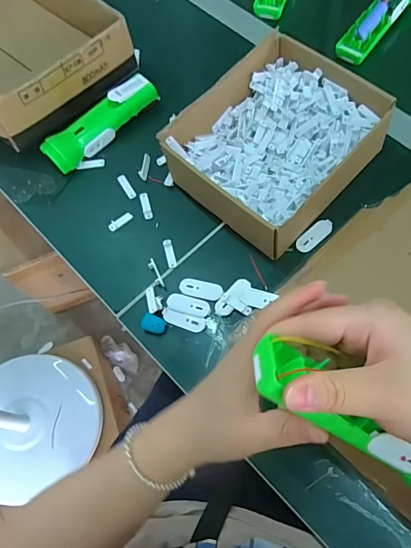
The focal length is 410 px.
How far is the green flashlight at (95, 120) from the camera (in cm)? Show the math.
Edges: (51, 161), (153, 85)
Real size ≈ 16.5 cm
Apparent size = √((153 - 51)² + (161 - 85)²) = 127 px
Depth = focal length × real size / apparent size = 410 × 16.5 / 127 = 53.3 cm
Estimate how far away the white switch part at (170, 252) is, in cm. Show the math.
Edges: (166, 239), (173, 268)
Real size ≈ 3.5 cm
Apparent size = √((173 - 166)² + (268 - 239)²) = 30 px
Depth = focal length × real size / apparent size = 410 × 3.5 / 30 = 47.8 cm
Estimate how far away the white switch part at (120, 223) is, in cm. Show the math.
Edges: (108, 229), (131, 213)
Real size ≈ 3.3 cm
Apparent size = √((131 - 108)² + (229 - 213)²) = 28 px
Depth = focal length × real size / apparent size = 410 × 3.3 / 28 = 48.3 cm
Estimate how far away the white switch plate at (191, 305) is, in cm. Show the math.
Edges: (166, 299), (210, 312)
Real size ≈ 5.1 cm
Apparent size = √((210 - 166)² + (312 - 299)²) = 46 px
Depth = focal length × real size / apparent size = 410 × 5.1 / 46 = 45.5 cm
